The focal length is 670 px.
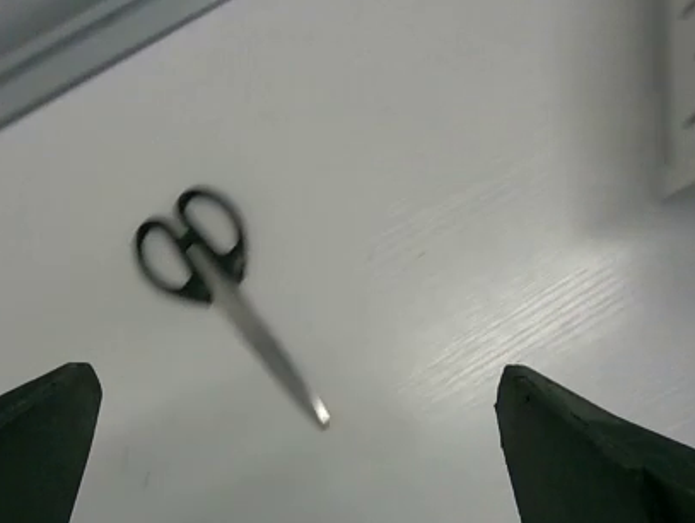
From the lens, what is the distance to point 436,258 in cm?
38.6

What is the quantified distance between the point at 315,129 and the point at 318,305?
0.345 feet

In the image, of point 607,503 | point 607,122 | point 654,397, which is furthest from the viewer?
point 607,122

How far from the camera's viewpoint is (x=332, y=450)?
36.6cm

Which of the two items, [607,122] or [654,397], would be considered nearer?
[654,397]

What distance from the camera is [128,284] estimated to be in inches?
15.20

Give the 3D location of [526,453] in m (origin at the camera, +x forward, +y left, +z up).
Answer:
(0.128, -0.035, -0.037)

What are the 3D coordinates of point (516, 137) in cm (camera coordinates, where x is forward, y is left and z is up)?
(39.8, -9.8, 7.2)

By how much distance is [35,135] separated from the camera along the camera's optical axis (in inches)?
15.92

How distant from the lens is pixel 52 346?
38.0 centimetres

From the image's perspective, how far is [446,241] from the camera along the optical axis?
15.25 inches

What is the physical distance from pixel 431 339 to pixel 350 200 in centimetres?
9.2

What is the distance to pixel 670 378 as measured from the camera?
0.370m

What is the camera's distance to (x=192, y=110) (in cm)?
40.5

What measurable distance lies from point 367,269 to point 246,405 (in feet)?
0.341

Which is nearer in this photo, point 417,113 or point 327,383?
point 327,383

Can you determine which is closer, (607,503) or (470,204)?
(607,503)

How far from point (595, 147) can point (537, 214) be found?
0.053 meters

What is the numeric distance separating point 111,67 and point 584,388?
340 mm

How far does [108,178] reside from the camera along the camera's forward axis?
0.398 m

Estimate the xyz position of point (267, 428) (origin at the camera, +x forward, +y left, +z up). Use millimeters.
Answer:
(369, 45, -94)

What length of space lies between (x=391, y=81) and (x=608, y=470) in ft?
1.124

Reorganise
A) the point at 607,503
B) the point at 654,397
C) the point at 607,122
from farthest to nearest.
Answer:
the point at 607,122
the point at 654,397
the point at 607,503
